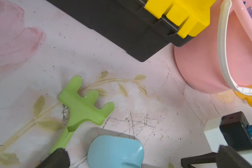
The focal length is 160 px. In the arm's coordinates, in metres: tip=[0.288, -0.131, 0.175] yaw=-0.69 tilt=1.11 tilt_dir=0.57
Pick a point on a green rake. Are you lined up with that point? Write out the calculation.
Green rake: at (82, 104)
Where the gripper would land if it went straight down: (81, 163)
Offset right in the image ≈ -0.017 m
Offset up in the image ≈ 0.069 m
Image right, in the arm's axes = (cos(yaw), sin(yaw)) = (cos(-0.69), sin(-0.69)) = (0.771, -0.637)
Image up, in the arm's axes = (-sin(yaw), cos(yaw)) = (0.637, 0.771)
Move = offset right · image right + offset up · image up = -0.017 · (0.771, -0.637) + 0.069 · (0.637, 0.771) = (0.031, 0.064) m
Goal = tip + move = (0.288, -0.131) + (0.031, 0.064) = (0.319, -0.067) m
Length of the move = √(0.031² + 0.064²) = 0.071 m
Lined up (within 0.02 m)? 0.071 ≥ 0.02, so no
